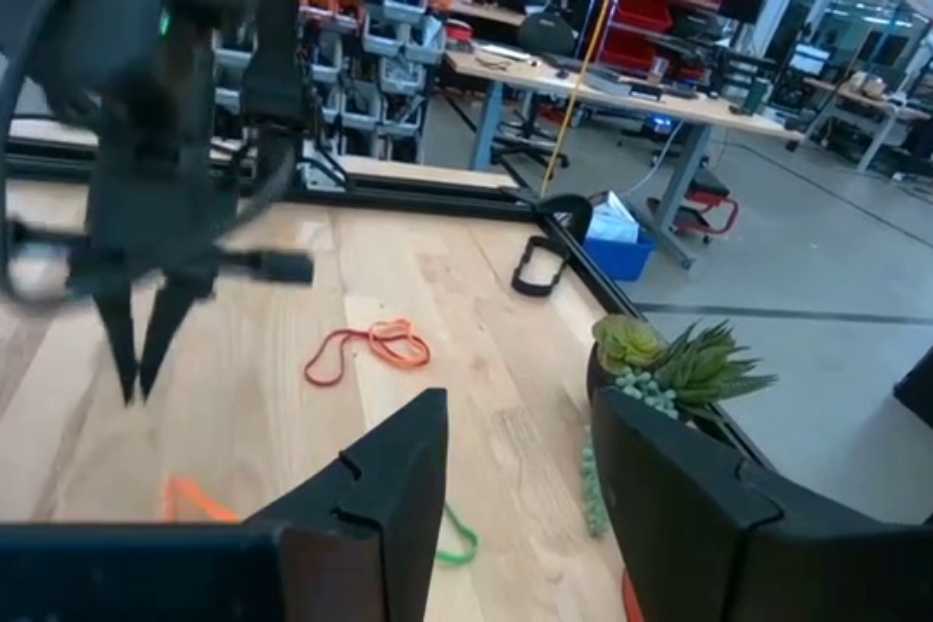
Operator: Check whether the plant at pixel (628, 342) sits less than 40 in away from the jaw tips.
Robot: Yes
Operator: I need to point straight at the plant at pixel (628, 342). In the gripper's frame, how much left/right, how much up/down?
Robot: 4.8 in to the right, 4.9 in down
